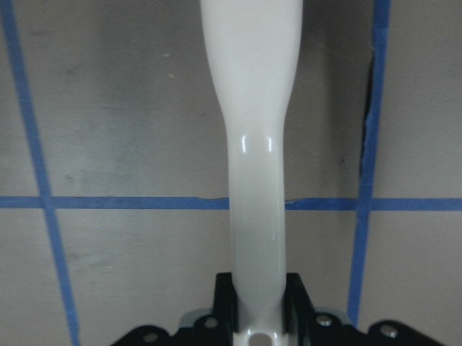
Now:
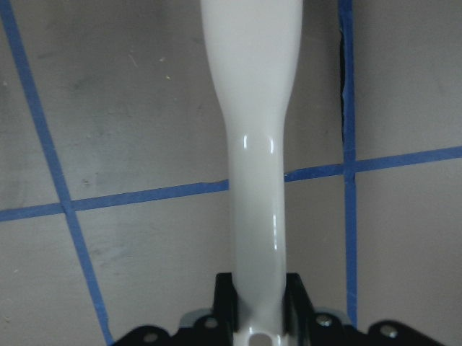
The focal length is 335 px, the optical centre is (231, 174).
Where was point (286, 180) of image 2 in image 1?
[291, 208]
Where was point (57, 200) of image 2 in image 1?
[36, 194]
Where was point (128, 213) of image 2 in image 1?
[111, 218]
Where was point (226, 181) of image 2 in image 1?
[224, 199]
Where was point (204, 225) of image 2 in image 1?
[193, 244]
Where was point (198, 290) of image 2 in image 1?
[178, 311]
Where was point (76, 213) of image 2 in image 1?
[56, 210]
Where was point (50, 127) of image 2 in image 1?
[36, 114]
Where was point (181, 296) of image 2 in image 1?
[159, 315]
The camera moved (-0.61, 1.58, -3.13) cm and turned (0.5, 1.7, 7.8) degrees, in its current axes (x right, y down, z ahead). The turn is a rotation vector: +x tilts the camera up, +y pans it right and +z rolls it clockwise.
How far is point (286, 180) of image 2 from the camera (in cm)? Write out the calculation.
In image 1: (291, 208)
Lens distortion: small
Corrected for the turn = (291, 208) rotated by (-0.5, -1.7, -7.8) degrees = (285, 203)
Shift in y = 203 - 180 = 23 px
Pixels from centre = 203 - 174 = 29 px
Depth = (focal length * move down - pixels from centre * move ahead) / shift = (335 * 1.58 - 29 * (-3.13)) / 23 = (529.3 - (-90.77)) / 23 = 620.07 / 23 = 27.0 cm
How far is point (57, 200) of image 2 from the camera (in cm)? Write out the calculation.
In image 1: (36, 194)
Lens distortion: small
Corrected for the turn = (36, 194) rotated by (-0.5, -1.7, -7.8) degrees = (27, 225)
Shift in x = 27 - 57 = -30 px
Pixels from centre = 27 - 231 = -204 px
Depth = (focal length * move right - pixels from centre * move ahead) / shift = (335 * (-0.61) - (-204) * (-3.13)) / (-30) = (-204.35 - 638.52) / (-30) = -842.87 / (-30) = 28.1 cm
